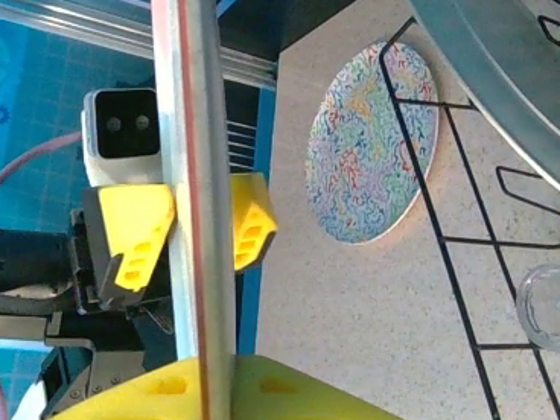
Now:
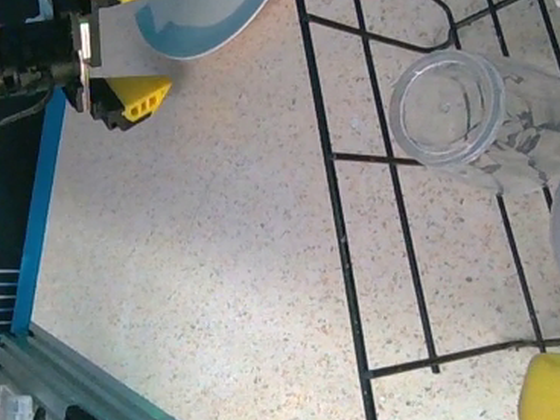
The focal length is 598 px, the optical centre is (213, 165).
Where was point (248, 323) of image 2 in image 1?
out of view
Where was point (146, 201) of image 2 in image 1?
[337, 383]
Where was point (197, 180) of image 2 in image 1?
[379, 363]
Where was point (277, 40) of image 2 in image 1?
[432, 240]
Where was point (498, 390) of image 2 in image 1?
out of view
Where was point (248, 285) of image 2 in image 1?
out of view
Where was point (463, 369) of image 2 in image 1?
out of view
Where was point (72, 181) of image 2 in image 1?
hidden
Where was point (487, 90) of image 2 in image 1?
out of view
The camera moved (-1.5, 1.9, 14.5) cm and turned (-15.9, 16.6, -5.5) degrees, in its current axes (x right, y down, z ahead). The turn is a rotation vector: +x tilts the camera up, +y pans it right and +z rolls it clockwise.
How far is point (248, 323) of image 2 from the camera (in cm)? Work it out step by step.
In image 1: out of view, so can't triangulate
Depth ≈ 49.4 cm
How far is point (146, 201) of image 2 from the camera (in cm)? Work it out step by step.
In image 1: (337, 383)
Lens distortion: small
Corrected for the turn = (337, 383) rotated by (15.9, -16.6, 5.5) degrees = (147, 208)
Disparity in y = 208 - 201 = 7 px, too small to triangulate
Depth ≈ 62.1 cm
